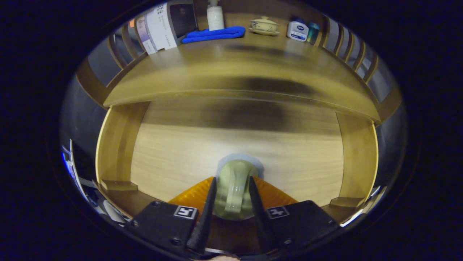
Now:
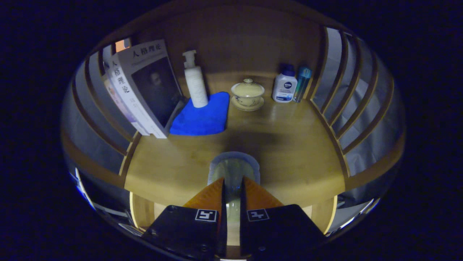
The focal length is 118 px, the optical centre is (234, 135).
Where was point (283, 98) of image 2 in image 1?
[297, 36]
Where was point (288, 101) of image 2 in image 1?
[302, 40]
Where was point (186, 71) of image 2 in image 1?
[209, 8]
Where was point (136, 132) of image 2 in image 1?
[144, 52]
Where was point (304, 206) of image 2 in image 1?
[349, 114]
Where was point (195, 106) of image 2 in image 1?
[211, 31]
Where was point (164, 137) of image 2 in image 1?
[174, 46]
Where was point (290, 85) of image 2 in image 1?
[302, 28]
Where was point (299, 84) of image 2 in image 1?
[311, 33]
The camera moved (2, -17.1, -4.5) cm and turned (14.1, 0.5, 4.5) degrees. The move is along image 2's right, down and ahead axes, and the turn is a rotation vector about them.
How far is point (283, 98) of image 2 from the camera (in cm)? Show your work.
Same point in image 1: (297, 36)
Lens distortion: too large to triangulate
Estimated depth ≈ 30.6 cm
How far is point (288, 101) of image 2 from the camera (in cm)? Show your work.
Same point in image 1: (302, 40)
Lens distortion: too large to triangulate
Estimated depth ≈ 31.5 cm
